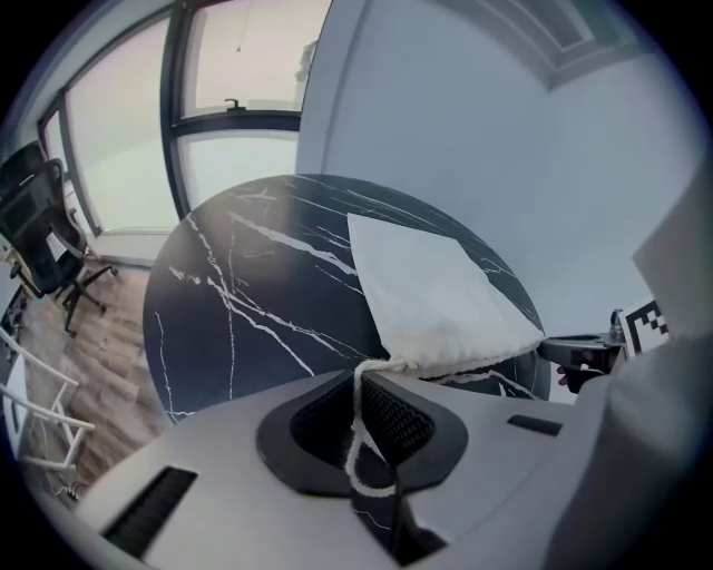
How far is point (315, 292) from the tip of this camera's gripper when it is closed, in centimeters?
9.5

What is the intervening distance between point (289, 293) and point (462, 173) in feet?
3.075

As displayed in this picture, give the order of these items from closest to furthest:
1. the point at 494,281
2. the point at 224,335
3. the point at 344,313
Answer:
the point at 224,335, the point at 344,313, the point at 494,281

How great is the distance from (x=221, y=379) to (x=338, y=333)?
0.102 m

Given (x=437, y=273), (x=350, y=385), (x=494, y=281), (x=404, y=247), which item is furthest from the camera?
(x=494, y=281)

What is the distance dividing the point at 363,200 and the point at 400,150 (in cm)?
42.6

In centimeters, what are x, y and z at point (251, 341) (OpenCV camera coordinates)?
(-8.6, 4.5, 12.2)

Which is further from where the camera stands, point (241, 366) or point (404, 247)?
point (404, 247)

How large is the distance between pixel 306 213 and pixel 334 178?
1.066ft

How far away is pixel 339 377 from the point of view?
0.095 m

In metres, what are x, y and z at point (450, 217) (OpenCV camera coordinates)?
(0.352, -0.257, 0.554)

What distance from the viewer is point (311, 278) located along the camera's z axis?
0.186m

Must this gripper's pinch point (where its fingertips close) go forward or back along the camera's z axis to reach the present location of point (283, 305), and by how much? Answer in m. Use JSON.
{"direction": "forward", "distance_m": 0.043}

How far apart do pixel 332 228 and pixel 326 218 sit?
0.037m

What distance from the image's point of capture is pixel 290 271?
18.6cm

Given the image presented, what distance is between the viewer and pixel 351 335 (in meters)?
0.151

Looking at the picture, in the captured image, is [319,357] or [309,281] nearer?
[319,357]

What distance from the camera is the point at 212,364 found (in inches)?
3.90

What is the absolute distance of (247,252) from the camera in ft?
0.617

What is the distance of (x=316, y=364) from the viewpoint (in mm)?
125

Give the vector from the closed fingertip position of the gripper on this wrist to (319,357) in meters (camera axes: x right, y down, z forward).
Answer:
(-0.038, 0.005, 0.019)

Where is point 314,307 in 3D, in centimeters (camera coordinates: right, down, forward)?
(-4.0, 2.1, 16.1)

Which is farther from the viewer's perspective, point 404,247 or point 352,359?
point 404,247

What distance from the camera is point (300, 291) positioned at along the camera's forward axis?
0.560 ft

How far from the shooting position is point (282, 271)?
0.599 ft

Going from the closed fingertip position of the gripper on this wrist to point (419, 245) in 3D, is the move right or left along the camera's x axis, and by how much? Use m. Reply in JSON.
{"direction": "right", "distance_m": 0.103}
